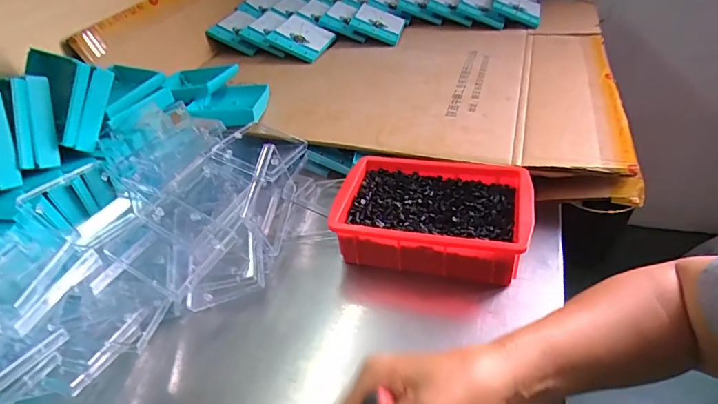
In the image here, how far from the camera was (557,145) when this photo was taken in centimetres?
51.1

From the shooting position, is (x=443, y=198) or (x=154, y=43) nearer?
(x=443, y=198)

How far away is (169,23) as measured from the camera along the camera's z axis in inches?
29.75

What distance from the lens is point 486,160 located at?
0.52 m

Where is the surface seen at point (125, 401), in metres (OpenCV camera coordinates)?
(-0.209, 0.178, 0.388)

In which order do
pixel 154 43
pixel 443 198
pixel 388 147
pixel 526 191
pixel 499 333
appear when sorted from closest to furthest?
pixel 499 333, pixel 526 191, pixel 443 198, pixel 388 147, pixel 154 43

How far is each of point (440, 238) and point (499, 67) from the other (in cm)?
42.4

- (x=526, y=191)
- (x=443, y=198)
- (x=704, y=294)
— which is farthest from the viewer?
(x=443, y=198)

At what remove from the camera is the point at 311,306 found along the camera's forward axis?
1.463 ft

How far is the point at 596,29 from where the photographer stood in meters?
0.83

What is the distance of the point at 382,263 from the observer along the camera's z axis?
1.550ft

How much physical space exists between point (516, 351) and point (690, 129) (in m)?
1.40

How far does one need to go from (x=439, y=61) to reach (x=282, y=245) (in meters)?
0.46

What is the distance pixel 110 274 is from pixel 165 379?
0.373 ft

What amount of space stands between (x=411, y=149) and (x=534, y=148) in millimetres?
145

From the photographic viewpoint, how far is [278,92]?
686 millimetres

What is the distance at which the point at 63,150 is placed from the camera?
19.99 inches

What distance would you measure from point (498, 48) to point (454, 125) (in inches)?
11.62

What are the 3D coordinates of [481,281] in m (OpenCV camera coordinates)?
(0.126, 0.082, 0.445)

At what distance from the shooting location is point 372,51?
797 millimetres

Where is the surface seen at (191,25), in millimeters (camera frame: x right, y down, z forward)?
(-305, -322, 792)

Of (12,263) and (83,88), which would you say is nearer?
(12,263)

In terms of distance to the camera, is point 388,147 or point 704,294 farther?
point 388,147
